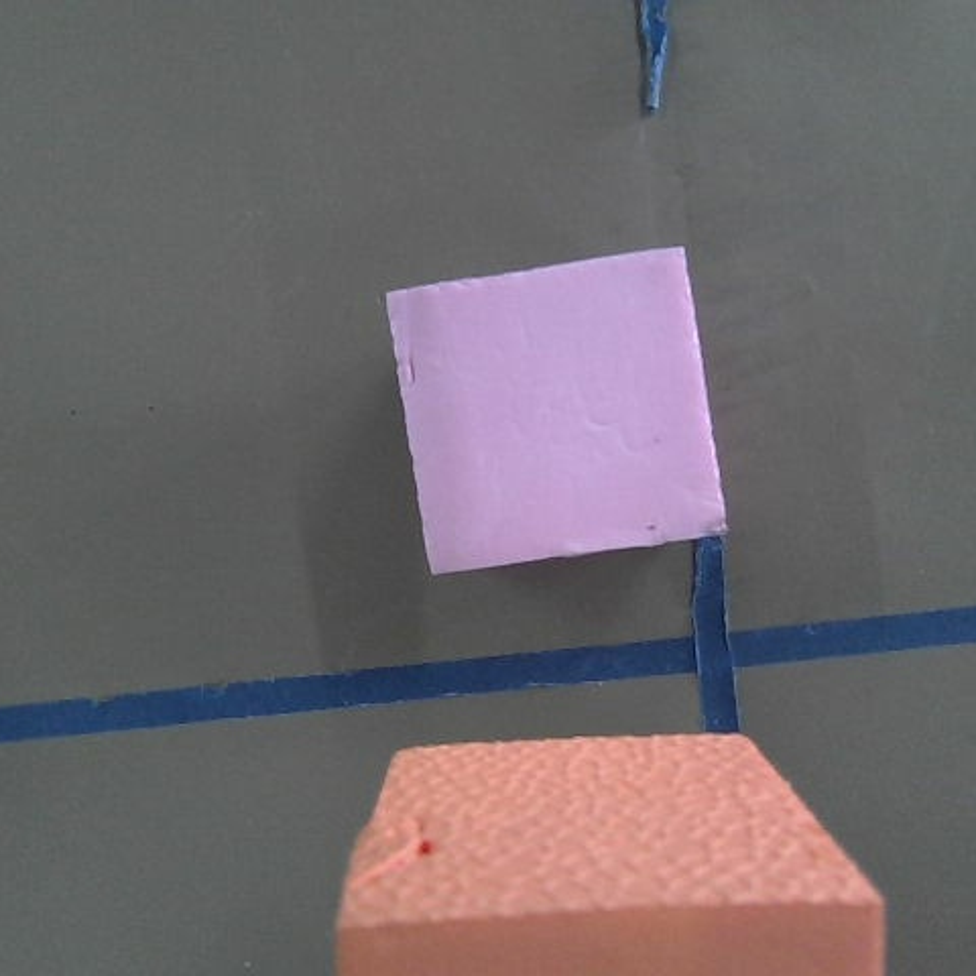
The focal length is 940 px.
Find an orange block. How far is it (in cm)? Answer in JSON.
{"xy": [611, 865], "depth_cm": 9.1}
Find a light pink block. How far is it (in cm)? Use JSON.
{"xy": [562, 407], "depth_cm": 19.5}
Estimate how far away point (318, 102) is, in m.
0.25
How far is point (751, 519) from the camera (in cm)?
25.5
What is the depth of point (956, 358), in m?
0.25
